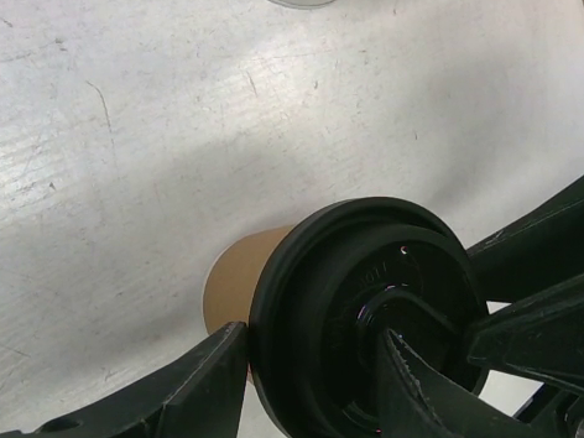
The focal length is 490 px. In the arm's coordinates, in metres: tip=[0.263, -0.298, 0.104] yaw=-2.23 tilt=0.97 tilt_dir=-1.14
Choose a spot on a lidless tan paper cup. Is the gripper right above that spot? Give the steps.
Lidless tan paper cup: pixel (233, 279)
Going straight down, the gripper lands at: (308, 337)
Error right in the image ~ 0.000 m
Error up in the image ~ 0.014 m
Image right, in the arm's axes = (cos(yaw), sin(yaw)) = (cos(-2.23), sin(-2.23)) = (-0.612, -0.790)
Image up, in the arm's axes = (-sin(yaw), cos(yaw)) = (0.790, -0.612)
Move = error right * image right + error up * image up = 0.000 * (-0.612, -0.790) + 0.014 * (0.790, -0.612) = (0.011, -0.009) m
Target = tip + move = (0.263, -0.298) + (0.011, -0.009) = (0.274, -0.307) m
Length of the move = sqrt(0.011**2 + (-0.009)**2) = 0.014 m
Lined up (within 0.02 m)? 0.014 < 0.02, so yes
